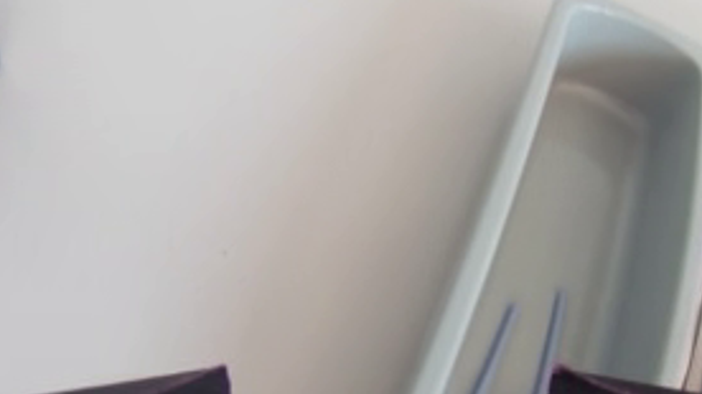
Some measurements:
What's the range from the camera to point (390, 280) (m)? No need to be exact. 0.24 m
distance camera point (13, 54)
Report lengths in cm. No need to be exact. 30 cm
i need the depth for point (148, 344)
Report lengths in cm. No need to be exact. 22 cm
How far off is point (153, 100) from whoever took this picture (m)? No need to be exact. 0.28 m
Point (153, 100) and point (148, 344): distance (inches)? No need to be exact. 5 in
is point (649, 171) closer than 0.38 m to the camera yep
